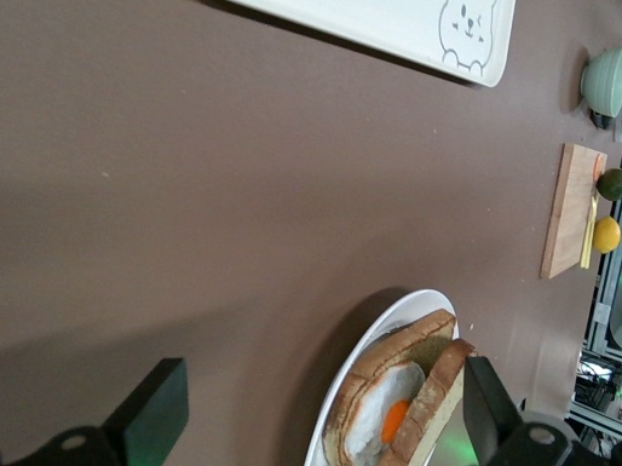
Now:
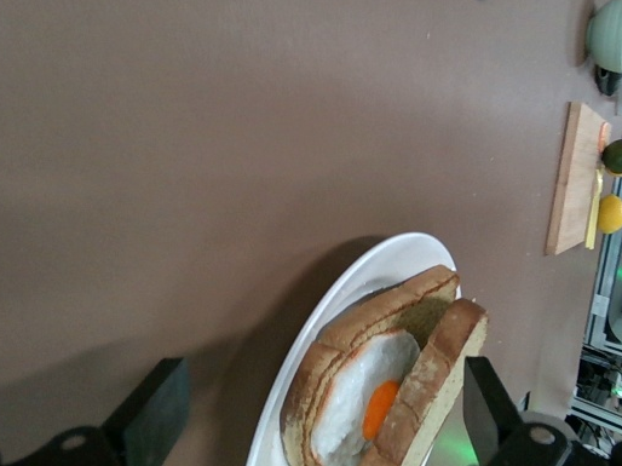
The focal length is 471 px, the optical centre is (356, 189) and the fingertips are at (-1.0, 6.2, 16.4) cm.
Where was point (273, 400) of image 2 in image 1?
[323, 417]
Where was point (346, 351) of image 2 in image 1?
[370, 379]
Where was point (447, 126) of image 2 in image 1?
[450, 194]
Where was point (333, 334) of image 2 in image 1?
[360, 366]
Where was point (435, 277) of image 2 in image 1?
[436, 320]
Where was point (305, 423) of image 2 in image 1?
[341, 431]
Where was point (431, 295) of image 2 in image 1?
[433, 334]
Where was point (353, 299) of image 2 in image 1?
[375, 338]
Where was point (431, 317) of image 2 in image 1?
[433, 350]
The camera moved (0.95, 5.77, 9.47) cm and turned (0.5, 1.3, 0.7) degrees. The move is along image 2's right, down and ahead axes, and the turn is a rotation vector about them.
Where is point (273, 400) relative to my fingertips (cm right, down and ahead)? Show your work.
Match in image 1: (323, 417)
Lens distortion: small
With the camera's turn undone = (323, 417) rotated by (-0.5, -1.3, -0.7) degrees = (315, 423)
Disparity in x = 315 − 273 = 42 px
Pixels from centre = 315 − 356 = -41 px
Depth = (focal length × move right − pixels from centre × move ahead) / disparity = (471 × 0.95 − (-41) × 9.47) / 42 = (447.45 − (-388.27)) / 42 = 835.72 / 42 = 19.9 cm
Right of the camera = (x − centre x) × depth / focal length = (273 − 356) × 19.9 / 471 = -3.5 cm
Down from the camera = (y − centre y) × depth / focal length = (400 − 189) × 19.9 / 471 = 8.9 cm
From the fingertips = (right, down, depth) − fingertips = (-3.5, 8.9, 19.9) − (-1.0, 6.2, 16.4) = (-2.5, 2.7, 3.5) cm
Would closing now pinch that exact spot? no
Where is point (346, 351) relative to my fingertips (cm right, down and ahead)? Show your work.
Match in image 1: (370, 379)
Lens distortion: small
With the camera's turn undone = (370, 379) rotated by (-0.5, -1.3, -0.7) degrees = (362, 384)
Disparity in y = 384 − 351 = 33 px
Pixels from centre = 384 − 189 = 195 px
Depth = (focal length × move down − pixels from centre × move ahead) / disparity = (471 × 5.77 − 195 × 9.47) / 33 = (2717.67 − 1846.65) / 33 = 871.02 / 33 = 26.4 cm
Right of the camera = (x − centre x) × depth / focal length = (346 − 356) × 26.4 / 471 = -0.6 cm
Down from the camera = (y − centre y) × depth / focal length = (351 − 189) × 26.4 / 471 = 9.1 cm
From the fingertips = (right, down, depth) − fingertips = (-0.6, 9.1, 26.4) − (-1.0, 6.2, 16.4) = (0.4, 2.9, 10.0) cm
Would closing now pinch that exact spot? no
